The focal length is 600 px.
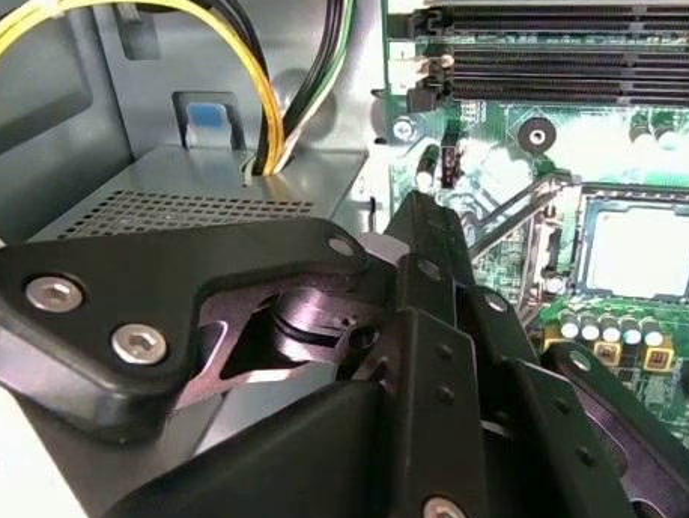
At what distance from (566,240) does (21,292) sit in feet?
0.57

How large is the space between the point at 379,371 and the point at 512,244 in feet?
0.43

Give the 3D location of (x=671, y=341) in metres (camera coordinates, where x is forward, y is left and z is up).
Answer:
(0.212, -0.121, -0.030)

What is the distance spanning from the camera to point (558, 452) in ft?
0.26

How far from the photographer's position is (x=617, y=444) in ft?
0.33

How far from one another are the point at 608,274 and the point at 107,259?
0.558 ft

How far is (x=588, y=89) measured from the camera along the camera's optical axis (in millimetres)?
171

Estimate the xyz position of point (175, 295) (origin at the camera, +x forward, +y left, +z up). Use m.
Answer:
(0.083, 0.023, -0.005)

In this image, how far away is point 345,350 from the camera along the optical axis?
115mm

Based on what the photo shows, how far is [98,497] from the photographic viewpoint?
0.210ft

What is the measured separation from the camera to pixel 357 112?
0.21 m

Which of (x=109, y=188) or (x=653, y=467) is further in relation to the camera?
(x=109, y=188)

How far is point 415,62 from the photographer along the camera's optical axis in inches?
6.67

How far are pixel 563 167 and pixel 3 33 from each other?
6.23 inches

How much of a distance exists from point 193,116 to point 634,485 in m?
0.19

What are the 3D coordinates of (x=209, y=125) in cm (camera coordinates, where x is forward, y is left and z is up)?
(23.0, 5.1, 5.0)

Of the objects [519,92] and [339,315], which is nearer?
[339,315]

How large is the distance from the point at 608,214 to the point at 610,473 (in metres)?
0.13

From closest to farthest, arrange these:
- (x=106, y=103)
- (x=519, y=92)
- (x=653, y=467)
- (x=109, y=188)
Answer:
1. (x=653, y=467)
2. (x=519, y=92)
3. (x=109, y=188)
4. (x=106, y=103)

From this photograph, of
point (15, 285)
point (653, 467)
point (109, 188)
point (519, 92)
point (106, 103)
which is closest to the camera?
point (15, 285)

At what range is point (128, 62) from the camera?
0.23 metres

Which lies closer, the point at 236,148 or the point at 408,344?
the point at 408,344

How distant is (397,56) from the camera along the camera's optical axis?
0.18 meters
